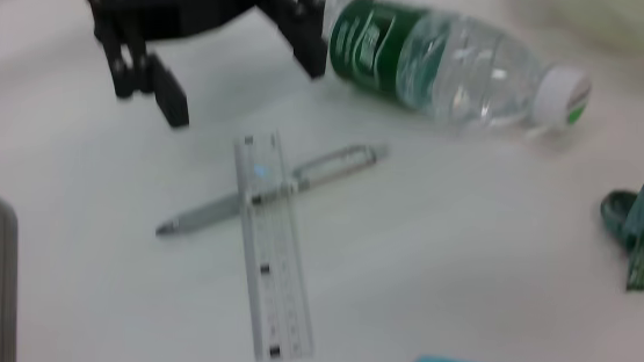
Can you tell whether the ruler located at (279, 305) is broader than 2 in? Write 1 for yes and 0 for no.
0

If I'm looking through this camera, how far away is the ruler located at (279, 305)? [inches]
14.4 in

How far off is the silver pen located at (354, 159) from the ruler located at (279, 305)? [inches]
4.1 in

